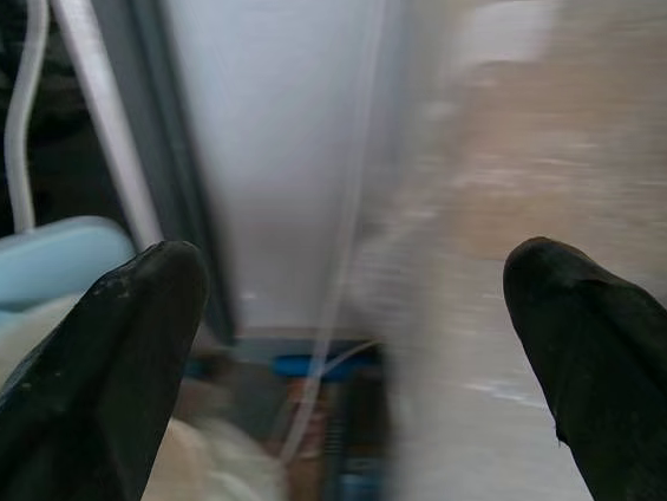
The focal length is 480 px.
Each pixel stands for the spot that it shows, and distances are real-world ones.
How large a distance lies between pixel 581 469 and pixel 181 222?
2.554 feet

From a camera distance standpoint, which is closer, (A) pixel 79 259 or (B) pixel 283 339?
(A) pixel 79 259

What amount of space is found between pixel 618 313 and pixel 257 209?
78.1 centimetres

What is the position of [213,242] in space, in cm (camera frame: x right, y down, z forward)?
(-21.6, -1.4, 85.1)

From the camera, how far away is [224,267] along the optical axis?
0.887m

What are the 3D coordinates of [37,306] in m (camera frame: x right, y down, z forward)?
(-0.243, 0.046, 0.386)

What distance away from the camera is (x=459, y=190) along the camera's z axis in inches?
6.85

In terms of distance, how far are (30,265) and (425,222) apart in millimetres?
339

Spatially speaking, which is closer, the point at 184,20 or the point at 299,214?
the point at 184,20

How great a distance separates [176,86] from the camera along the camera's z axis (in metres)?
0.670

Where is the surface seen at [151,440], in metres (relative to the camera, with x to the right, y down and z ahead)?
(-0.028, 0.030, 0.074)

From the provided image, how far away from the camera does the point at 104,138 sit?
2.600 feet

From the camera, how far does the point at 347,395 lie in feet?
3.013

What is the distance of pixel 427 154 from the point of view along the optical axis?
198mm

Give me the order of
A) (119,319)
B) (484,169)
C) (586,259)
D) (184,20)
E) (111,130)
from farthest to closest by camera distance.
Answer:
(111,130), (184,20), (484,169), (586,259), (119,319)

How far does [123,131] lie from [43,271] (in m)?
0.451

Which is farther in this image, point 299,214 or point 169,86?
point 299,214

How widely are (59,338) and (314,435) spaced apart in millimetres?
904

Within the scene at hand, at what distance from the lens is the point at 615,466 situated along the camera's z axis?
7.0 cm

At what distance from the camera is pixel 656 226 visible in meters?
0.152

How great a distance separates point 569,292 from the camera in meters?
0.079

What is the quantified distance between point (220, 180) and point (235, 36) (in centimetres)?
24.2

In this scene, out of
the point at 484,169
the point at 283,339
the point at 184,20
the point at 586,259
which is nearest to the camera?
the point at 586,259
